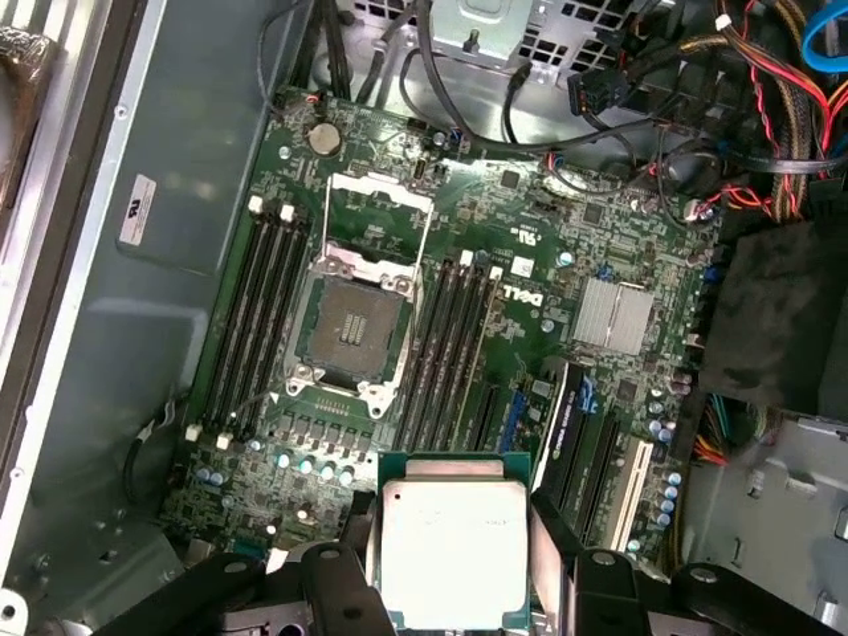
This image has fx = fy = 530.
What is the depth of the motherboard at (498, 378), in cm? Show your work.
True span: about 31.1 cm
Endpoints: (216, 308), (684, 425)
Span in the image = sqrt((684 - 216)^2 + (425 - 308)^2) = 482 px
Depth = focal length * true span / span in the image = 530 * 31.1 / 482 = 34.2 cm
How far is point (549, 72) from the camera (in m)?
0.357
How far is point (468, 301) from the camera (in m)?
0.336
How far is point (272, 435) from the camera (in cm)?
33.8
